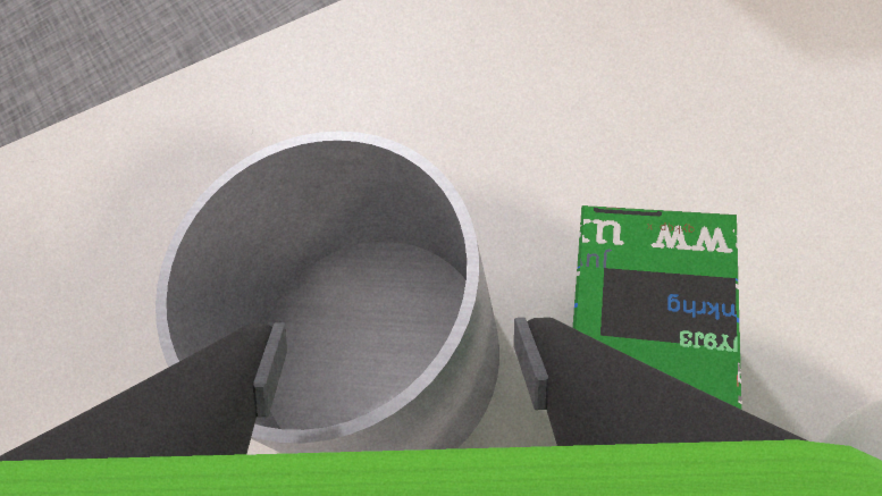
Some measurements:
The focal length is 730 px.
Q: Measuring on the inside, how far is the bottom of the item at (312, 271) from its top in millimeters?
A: 65
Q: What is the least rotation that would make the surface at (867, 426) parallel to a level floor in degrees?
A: 63
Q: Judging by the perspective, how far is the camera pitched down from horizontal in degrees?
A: 64
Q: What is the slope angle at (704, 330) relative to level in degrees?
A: 0
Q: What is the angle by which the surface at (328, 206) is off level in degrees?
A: 90
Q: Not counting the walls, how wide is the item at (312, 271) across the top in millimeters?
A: 78
